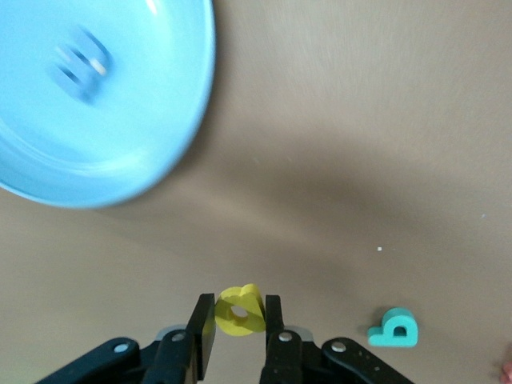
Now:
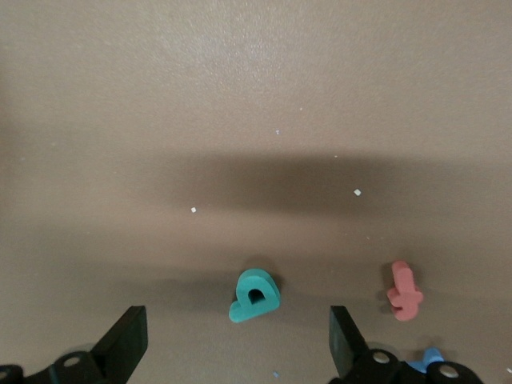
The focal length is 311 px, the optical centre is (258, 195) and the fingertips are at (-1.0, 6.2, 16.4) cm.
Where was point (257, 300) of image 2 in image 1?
[399, 335]
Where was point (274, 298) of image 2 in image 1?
[414, 338]
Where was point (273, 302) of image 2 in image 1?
[411, 341]
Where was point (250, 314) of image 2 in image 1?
[387, 342]
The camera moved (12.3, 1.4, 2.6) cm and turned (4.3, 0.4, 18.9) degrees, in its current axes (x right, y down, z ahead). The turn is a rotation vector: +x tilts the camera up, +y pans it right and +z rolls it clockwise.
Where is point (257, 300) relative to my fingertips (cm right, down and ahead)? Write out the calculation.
Match in image 1: (399, 335)
Lens distortion: small
Without the rotation = (399, 335) rotated by (-4.3, -0.4, -18.9) degrees = (443, 308)
Parallax in x = 443 − 257 = 186 px
Pixels from centre = 443 − 258 = 185 px
Depth = (focal length × move right − pixels from centre × move ahead) / parallax = (311 × 12.3 − 185 × 2.6) / 186 = (3825.3 − 481) / 186 = 3344.3 / 186 = 18.0 cm
Right of the camera = (x − centre x) × depth / focal length = (257 − 258) × 18.0 / 311 = -0.1 cm
Down from the camera = (y − centre y) × depth / focal length = (300 − 195) × 18.0 / 311 = 6.1 cm
From the fingertips = (right, down, depth) − fingertips = (-0.1, 6.1, 18.0) − (-1.0, 6.2, 16.4) = (0.9, -0.1, 1.6) cm
If I closed now, would that point be between the fingertips? no
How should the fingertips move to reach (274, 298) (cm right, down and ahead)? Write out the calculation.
Match in image 1: (414, 338)
Lens distortion: small
Without the rotation = (414, 338) rotated by (-4.3, -0.4, -18.9) degrees = (459, 306)
Parallax in x = 459 − 274 = 185 px
Pixels from centre = 459 − 258 = 201 px
Depth = (focal length × move right − pixels from centre × move ahead) / parallax = (311 × 12.3 − 201 × 2.6) / 185 = (3825.3 − 522.6) / 185 = 3302.7 / 185 = 17.9 cm
Right of the camera = (x − centre x) × depth / focal length = (274 − 258) × 17.9 / 311 = 0.9 cm
Down from the camera = (y − centre y) × depth / focal length = (298 − 195) × 17.9 / 311 = 5.9 cm
From the fingertips = (right, down, depth) − fingertips = (0.9, 5.9, 17.9) − (-1.0, 6.2, 16.4) = (1.9, -0.3, 1.5) cm
If I closed now, would that point be between the fingertips? maybe
